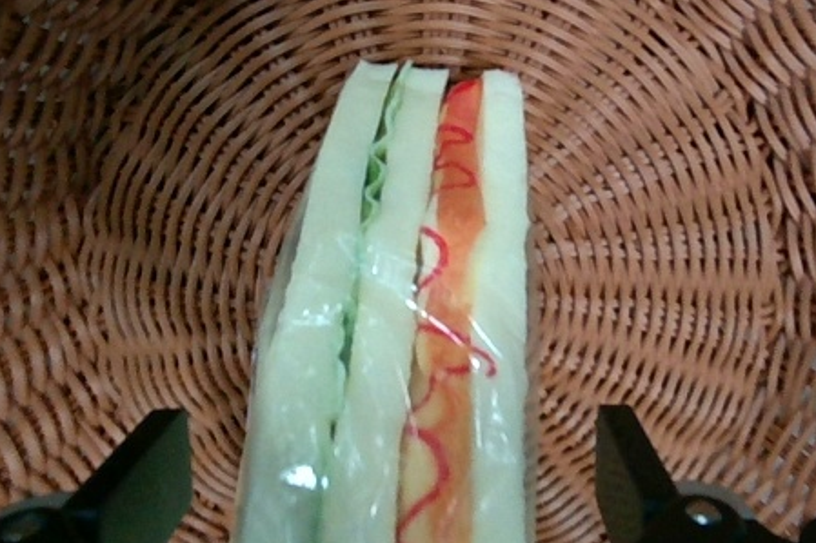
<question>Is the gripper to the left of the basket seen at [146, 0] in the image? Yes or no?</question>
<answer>no</answer>
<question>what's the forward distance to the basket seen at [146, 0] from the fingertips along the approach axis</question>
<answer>44 mm</answer>
